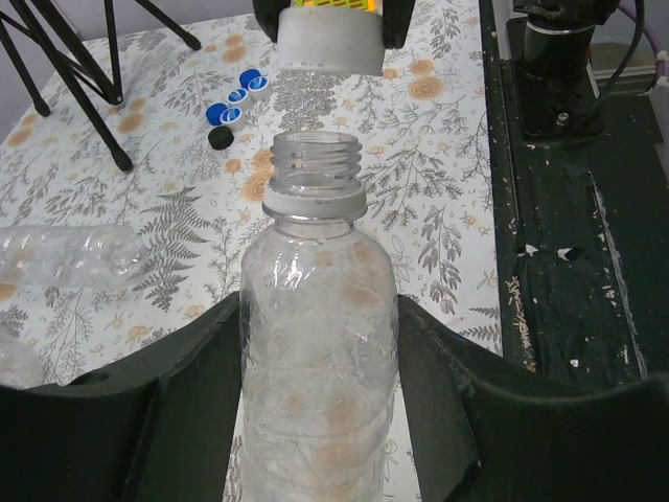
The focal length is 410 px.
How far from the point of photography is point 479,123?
0.425m

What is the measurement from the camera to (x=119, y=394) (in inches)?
2.39

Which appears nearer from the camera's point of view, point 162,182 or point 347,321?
point 347,321

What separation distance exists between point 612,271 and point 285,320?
0.307 meters

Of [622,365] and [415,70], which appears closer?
[622,365]

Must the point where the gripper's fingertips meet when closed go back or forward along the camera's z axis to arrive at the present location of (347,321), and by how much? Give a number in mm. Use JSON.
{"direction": "back", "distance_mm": 28}

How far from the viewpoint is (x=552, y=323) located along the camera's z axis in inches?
12.20

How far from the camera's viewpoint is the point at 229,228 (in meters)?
0.428

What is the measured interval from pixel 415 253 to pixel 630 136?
0.231 metres

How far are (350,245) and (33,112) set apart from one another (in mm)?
753

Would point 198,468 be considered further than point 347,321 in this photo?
No

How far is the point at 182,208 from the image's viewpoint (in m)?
0.459

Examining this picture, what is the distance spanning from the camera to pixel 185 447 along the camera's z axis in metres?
0.084

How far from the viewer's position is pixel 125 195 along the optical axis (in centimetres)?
49.4

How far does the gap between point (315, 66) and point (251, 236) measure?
1.057ft

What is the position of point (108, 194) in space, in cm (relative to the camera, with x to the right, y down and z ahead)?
(-26.9, -7.5, 50.3)

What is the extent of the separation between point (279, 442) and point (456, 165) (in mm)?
341

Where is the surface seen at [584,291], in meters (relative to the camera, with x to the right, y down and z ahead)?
(0.201, 0.028, 0.316)

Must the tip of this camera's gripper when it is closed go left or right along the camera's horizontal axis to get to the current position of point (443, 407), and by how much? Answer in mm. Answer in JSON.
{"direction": "right", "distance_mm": 26}

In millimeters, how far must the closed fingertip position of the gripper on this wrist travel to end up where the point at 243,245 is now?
276

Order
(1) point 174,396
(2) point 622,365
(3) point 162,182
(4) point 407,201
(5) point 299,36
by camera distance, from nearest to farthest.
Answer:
(1) point 174,396 < (5) point 299,36 < (2) point 622,365 < (4) point 407,201 < (3) point 162,182

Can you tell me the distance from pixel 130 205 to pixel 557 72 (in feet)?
1.608

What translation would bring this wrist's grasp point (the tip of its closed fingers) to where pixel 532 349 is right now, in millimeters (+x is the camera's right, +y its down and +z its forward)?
(157, 54, 158)

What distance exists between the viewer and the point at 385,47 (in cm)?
10.8

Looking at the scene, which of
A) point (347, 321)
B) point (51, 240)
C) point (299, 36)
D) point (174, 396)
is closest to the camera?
point (174, 396)

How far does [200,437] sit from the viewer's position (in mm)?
93

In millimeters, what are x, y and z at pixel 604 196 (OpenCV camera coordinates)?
(240, -51, 350)
